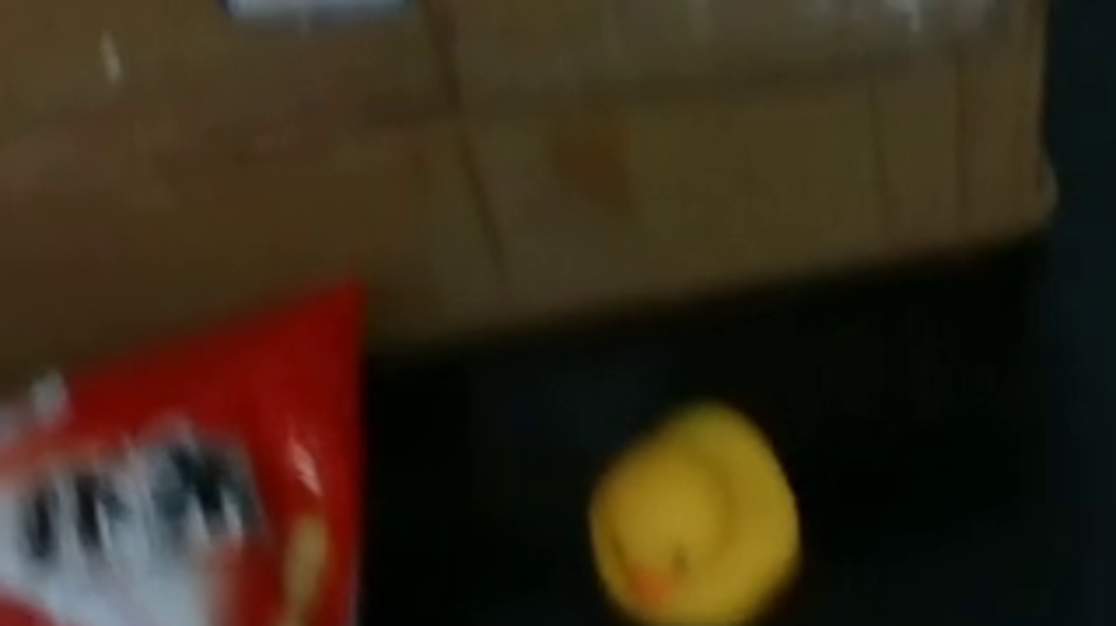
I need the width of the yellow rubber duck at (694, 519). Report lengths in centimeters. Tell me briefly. 4.9 centimeters wide.
